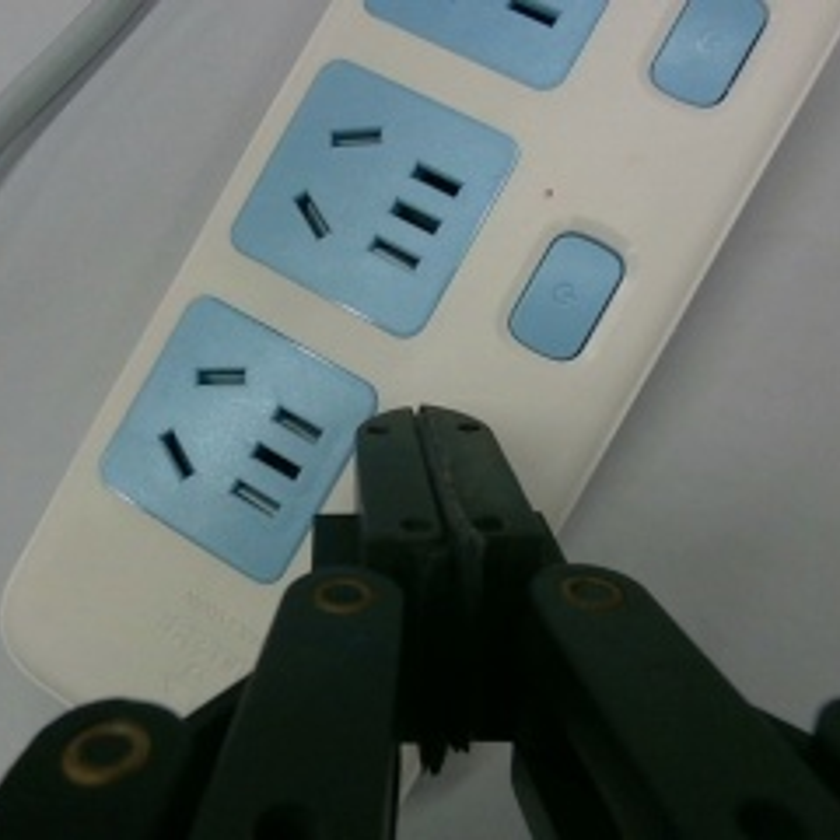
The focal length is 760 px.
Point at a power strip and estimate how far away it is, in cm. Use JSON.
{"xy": [404, 225], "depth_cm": 11.4}
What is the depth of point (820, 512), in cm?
12.8
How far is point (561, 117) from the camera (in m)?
0.11
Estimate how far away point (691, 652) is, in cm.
6.3
